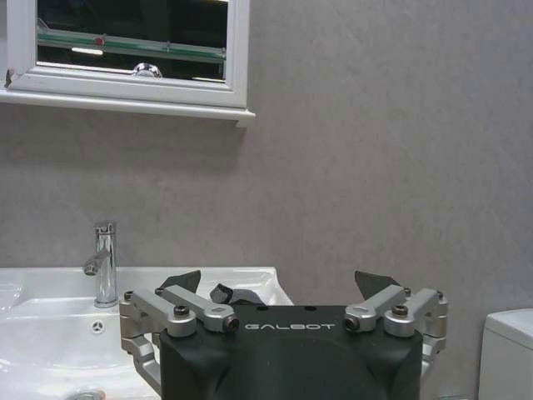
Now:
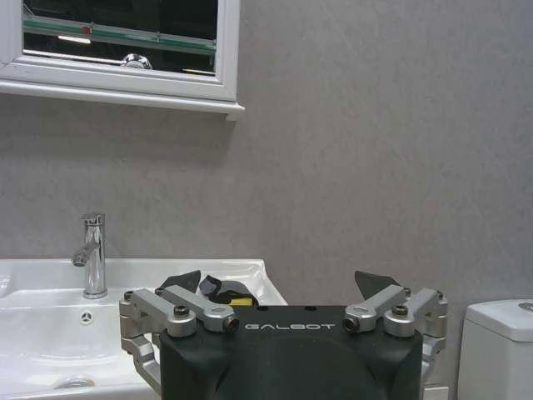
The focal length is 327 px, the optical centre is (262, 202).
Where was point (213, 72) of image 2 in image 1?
[223, 79]
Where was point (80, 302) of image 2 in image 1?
[91, 312]
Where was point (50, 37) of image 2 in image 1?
[63, 49]
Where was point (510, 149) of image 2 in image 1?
[528, 152]
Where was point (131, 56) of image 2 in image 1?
[141, 65]
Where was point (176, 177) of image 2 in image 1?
[186, 185]
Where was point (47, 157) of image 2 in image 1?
[60, 166]
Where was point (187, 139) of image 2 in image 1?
[198, 147]
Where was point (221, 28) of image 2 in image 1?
[231, 36]
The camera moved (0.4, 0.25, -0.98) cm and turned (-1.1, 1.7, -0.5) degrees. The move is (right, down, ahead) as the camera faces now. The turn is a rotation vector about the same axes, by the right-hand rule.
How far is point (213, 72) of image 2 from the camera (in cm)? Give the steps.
Match in image 1: (223, 79)
Lens distortion: small
Without the rotation = (223, 79) rotated by (1.1, -1.7, 0.5) degrees = (214, 71)
Disparity in x = 214 - 213 = 1 px, too small to triangulate
Estimated depth ≈ 74.2 cm
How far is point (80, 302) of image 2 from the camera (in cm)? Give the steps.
Match in image 1: (91, 312)
Lens distortion: small
Without the rotation = (91, 312) rotated by (1.1, -1.7, 0.5) degrees = (79, 305)
Disparity in y = 305 - 302 = 3 px, too small to triangulate
Estimated depth ≈ 70.5 cm
